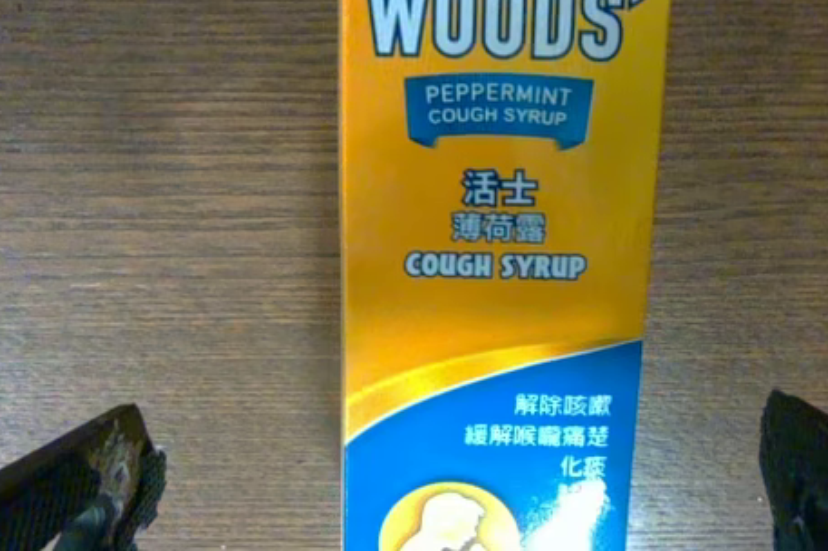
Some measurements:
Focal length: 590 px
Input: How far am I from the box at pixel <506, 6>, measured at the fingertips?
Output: 72 mm
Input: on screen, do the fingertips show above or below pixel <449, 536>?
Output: above
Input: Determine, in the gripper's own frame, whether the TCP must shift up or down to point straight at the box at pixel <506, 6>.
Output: up
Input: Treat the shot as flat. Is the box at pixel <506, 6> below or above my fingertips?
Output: above
